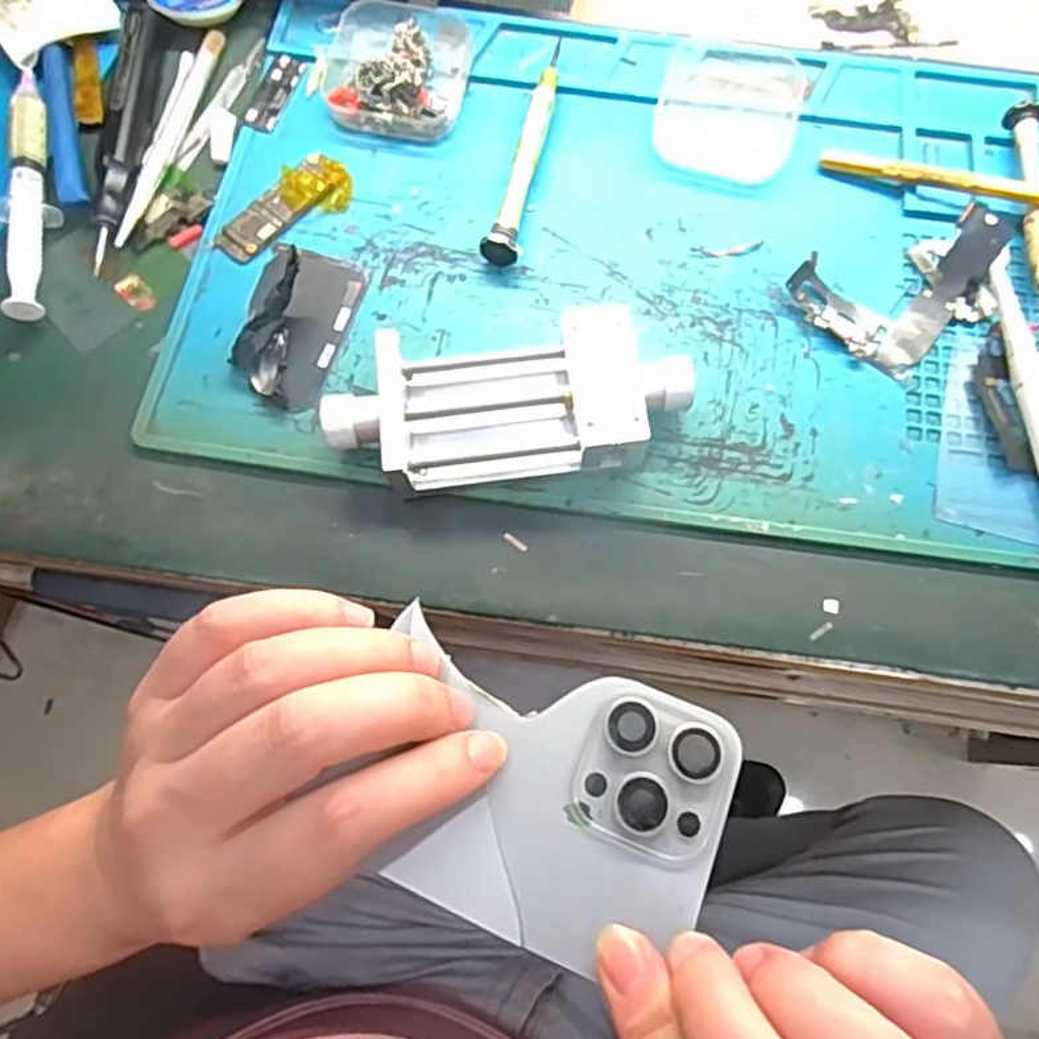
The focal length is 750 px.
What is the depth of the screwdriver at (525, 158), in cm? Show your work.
Opposite edges: (560, 44), (487, 263)
Physical size across the line of sight ≈ 10.5 cm
Size in pixels = √((560 − 487)² + (263 − 44)²) = 231 px
Depth = focal length × physical size / size in pixels = 750 × 10.5 / 231 = 34.1 cm
